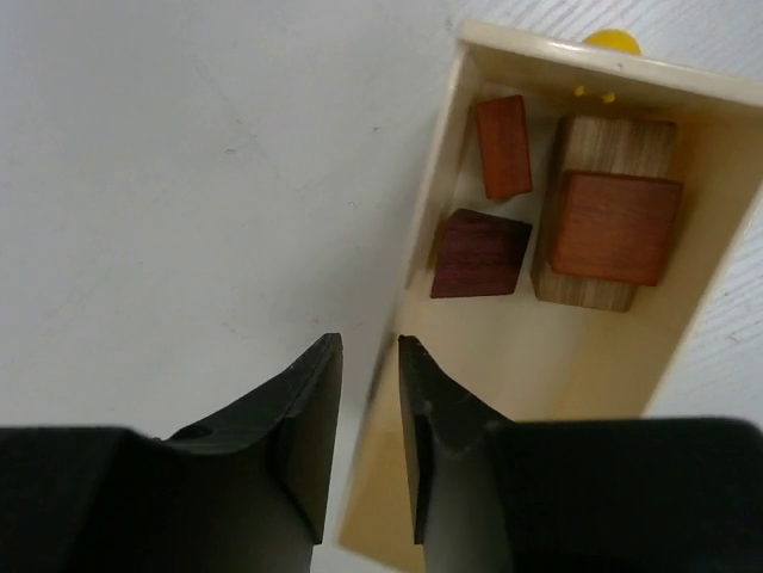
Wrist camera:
**Give your best guess for how wide the small reddish block at (503, 146) is. Answer in a sentence.**
From the image, the width of the small reddish block at (503, 146) is estimated at 1.5 centimeters.

**For this image, determine the depth of the orange block at (618, 227). Use a full sentence.**
The distance between the camera and the orange block at (618, 227) comes out to 12.6 centimeters.

**Could you tell me how far apart the orange block at (618, 227) and the tan block at (602, 137) really are? Answer in a sentence.**
The orange block at (618, 227) and the tan block at (602, 137) sit about 2.5 centimeters from each other.

**need distance the yellow knob at (610, 39) to the tray at (584, 358)
Answer in a sentence.**
The 3D distance between the yellow knob and the tray comes to 11.4 centimeters.

**Need depth of the tan block at (602, 137) from the camera. Answer in a sentence.**
From the viewpoint of this photo, the tan block at (602, 137) is 12.8 centimeters away.

**Determine the distance from the small reddish block at (503, 146) to the dark brown block at (479, 253). Answer in a sentence.**
The small reddish block at (503, 146) and the dark brown block at (479, 253) are 3.7 centimeters apart.

**Estimate depth: the small reddish block at (503, 146). Answer in a sentence.**
The depth at the small reddish block at (503, 146) is 14.3 centimeters.

